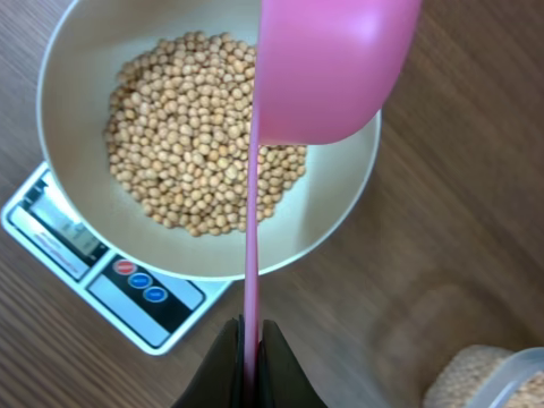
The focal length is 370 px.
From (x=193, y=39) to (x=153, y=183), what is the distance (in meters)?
0.09

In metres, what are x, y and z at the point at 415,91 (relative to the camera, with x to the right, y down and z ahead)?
(0.116, -0.092, 0.304)

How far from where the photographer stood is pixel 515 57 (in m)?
0.32

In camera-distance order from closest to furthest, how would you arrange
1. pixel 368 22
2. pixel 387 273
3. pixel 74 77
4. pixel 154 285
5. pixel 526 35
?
pixel 368 22 → pixel 74 77 → pixel 154 285 → pixel 387 273 → pixel 526 35

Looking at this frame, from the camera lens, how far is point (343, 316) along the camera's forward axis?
0.962 feet

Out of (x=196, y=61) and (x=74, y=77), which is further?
(x=196, y=61)

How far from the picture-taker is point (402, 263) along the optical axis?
301mm

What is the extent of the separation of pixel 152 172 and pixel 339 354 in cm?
20.1

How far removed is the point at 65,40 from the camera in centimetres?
16.9

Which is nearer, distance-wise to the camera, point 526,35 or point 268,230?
point 268,230

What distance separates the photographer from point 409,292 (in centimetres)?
30.2

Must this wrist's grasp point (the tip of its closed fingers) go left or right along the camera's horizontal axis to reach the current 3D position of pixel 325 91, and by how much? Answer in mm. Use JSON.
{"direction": "right", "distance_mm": 21}

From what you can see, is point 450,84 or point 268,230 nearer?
point 268,230

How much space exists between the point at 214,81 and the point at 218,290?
14.0cm

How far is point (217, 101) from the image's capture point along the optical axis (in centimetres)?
22.0

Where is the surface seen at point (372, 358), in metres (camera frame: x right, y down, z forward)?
(0.080, 0.123, 0.297)

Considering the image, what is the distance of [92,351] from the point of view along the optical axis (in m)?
0.26

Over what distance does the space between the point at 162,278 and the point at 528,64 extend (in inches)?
13.60

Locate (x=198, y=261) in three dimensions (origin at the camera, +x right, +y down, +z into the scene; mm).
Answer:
(-39, 31, 195)

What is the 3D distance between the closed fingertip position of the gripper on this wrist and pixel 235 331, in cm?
1.2

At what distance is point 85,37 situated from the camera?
0.591 feet

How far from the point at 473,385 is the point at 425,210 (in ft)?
0.42

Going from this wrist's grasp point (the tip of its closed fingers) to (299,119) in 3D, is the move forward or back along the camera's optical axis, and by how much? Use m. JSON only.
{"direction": "forward", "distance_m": 0.022}

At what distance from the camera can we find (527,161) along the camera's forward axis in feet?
1.05

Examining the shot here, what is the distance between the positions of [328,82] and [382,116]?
21.0cm

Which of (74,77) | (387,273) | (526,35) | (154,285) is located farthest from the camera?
(526,35)

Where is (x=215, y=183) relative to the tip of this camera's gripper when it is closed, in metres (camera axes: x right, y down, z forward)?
(-0.028, -0.047, 0.123)
